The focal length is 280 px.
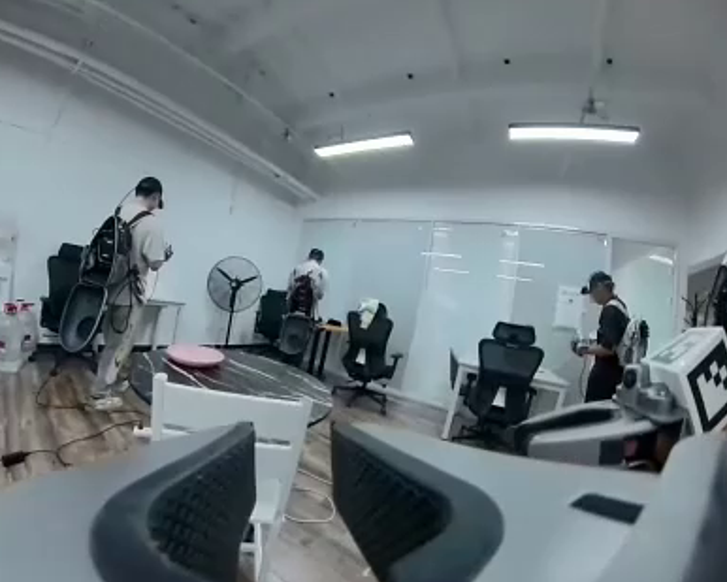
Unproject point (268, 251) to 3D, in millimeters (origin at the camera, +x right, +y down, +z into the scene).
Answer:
(-1461, -627, 4221)

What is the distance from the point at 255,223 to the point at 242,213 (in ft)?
0.90

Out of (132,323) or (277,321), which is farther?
(277,321)

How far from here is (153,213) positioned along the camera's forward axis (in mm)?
1498

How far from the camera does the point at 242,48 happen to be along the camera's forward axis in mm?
2442

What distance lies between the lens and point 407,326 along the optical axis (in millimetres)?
3734

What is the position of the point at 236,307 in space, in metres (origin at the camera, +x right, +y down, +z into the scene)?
(-1.726, 0.241, 3.617)

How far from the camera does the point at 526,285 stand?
3.27m

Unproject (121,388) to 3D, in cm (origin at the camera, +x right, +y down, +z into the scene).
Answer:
(-183.8, 80.1, 163.3)

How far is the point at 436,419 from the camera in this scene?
305.0cm

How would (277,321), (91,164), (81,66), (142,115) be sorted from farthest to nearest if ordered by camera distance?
1. (277,321)
2. (142,115)
3. (91,164)
4. (81,66)

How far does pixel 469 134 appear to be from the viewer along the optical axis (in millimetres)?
3667

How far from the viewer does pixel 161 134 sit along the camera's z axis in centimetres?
247.7

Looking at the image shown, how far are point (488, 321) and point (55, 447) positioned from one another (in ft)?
13.14

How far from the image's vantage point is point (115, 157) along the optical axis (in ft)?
6.78

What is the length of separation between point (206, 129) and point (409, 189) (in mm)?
2742

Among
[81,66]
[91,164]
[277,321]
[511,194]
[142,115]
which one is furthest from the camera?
[277,321]

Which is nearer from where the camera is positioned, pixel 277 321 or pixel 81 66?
pixel 81 66

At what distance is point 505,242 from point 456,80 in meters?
1.91

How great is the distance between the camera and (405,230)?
3.91 meters

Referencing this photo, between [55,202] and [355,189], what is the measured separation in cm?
386.5

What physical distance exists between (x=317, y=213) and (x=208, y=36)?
2.93 metres

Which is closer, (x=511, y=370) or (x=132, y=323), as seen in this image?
(x=132, y=323)
